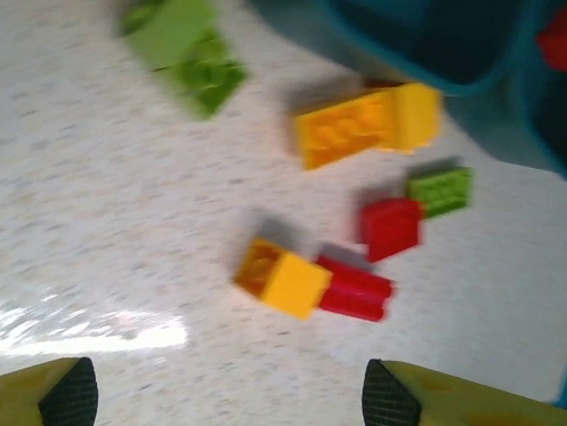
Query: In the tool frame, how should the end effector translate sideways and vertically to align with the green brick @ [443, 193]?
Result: Right 15.7cm / down 5.9cm
